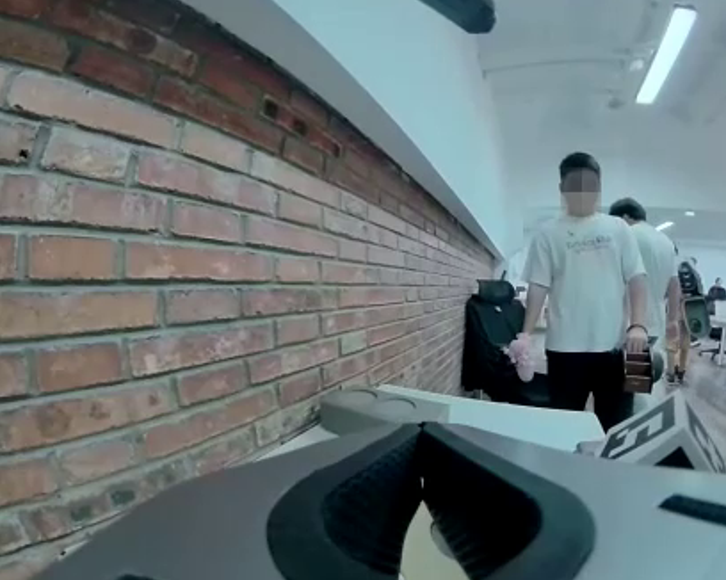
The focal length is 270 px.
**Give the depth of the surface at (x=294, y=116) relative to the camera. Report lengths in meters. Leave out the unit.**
0.483

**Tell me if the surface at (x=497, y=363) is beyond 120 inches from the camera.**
nope

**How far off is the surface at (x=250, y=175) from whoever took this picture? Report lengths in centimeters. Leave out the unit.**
42.5

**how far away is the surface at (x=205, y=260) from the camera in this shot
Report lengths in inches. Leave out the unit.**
14.8

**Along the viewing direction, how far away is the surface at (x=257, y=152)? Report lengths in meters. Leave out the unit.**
0.431

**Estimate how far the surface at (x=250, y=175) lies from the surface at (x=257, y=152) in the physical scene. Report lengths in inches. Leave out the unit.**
1.8

